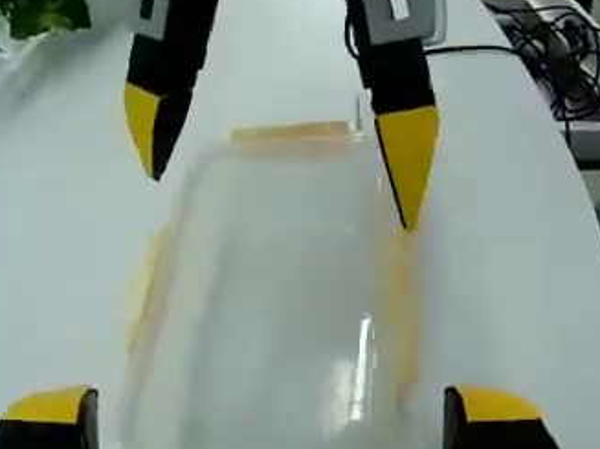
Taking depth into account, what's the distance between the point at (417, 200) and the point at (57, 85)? about 21 inches
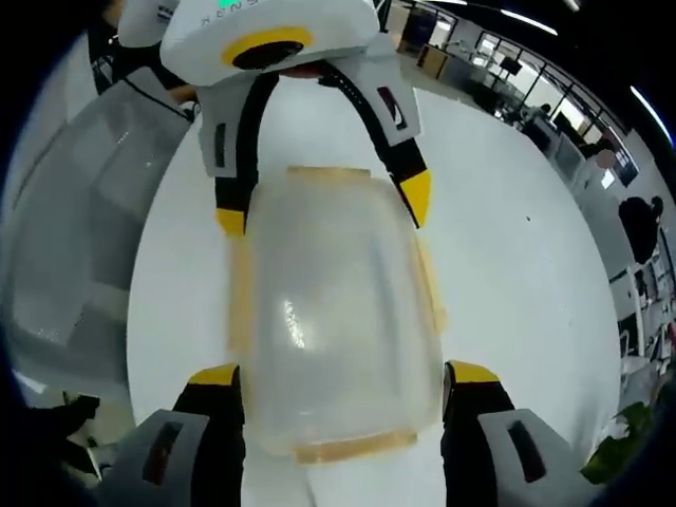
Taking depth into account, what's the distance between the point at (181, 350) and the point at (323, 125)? about 14 inches
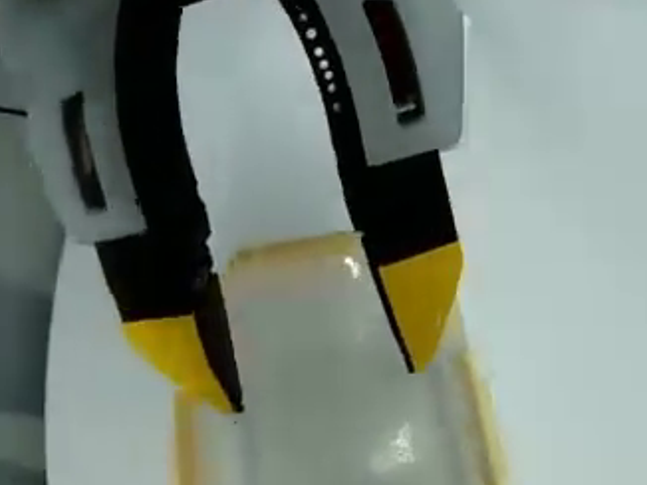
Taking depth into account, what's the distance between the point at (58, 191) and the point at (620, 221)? about 12 inches
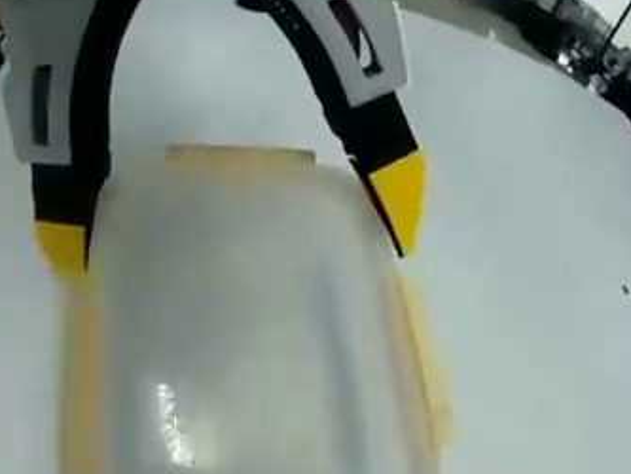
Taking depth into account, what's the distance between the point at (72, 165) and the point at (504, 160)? about 14 inches
